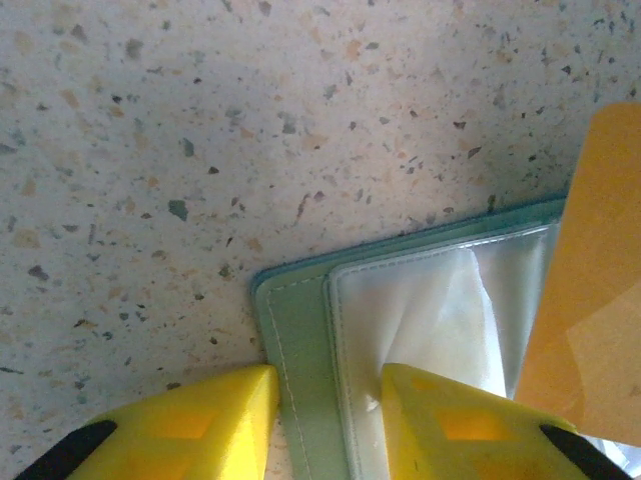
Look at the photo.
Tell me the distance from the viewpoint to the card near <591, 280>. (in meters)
0.078
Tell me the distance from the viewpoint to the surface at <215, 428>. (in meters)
0.062
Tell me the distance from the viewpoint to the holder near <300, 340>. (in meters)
0.091
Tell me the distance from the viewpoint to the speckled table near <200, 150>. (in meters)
0.074
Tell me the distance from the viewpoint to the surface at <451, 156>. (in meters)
0.090
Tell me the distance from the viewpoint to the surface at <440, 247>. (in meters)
0.094
